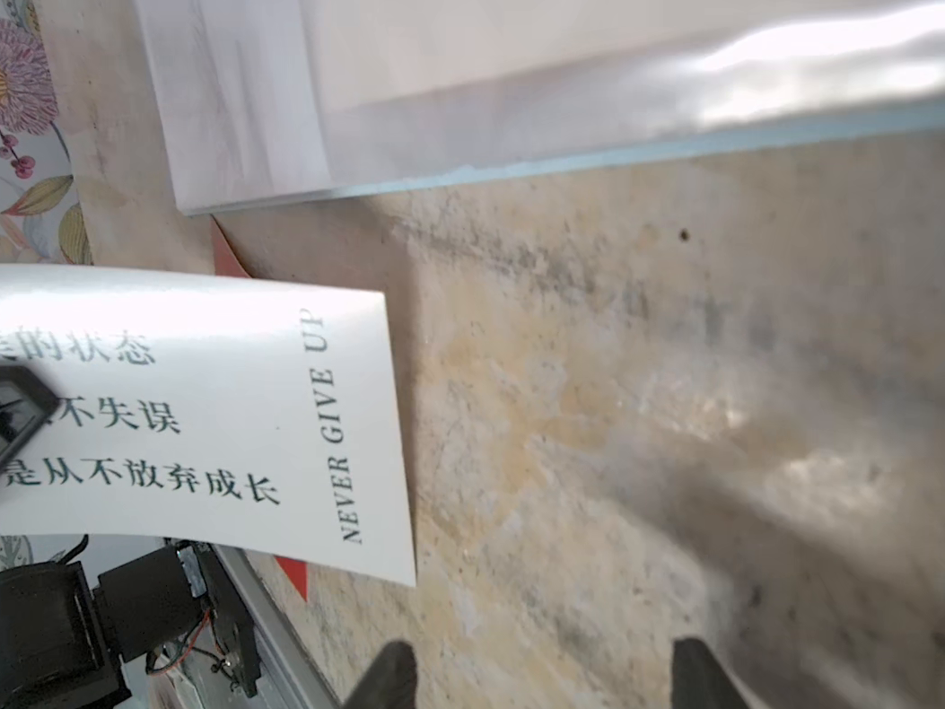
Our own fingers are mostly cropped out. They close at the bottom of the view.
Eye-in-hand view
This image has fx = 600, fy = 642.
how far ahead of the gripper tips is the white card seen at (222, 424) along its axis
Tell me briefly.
Around 7.5 cm to go.
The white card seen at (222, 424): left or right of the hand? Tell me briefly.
Left, judging by the image.
